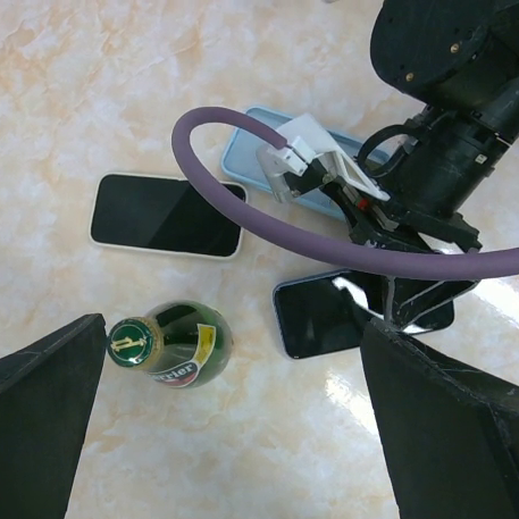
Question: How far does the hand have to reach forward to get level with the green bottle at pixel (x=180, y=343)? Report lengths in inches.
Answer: approximately 2.3 inches

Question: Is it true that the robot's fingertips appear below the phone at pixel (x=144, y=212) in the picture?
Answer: yes

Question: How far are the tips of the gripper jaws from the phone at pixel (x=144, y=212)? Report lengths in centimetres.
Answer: approximately 30.0 centimetres

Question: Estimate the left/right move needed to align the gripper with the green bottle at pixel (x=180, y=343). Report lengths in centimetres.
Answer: 3.0 centimetres left

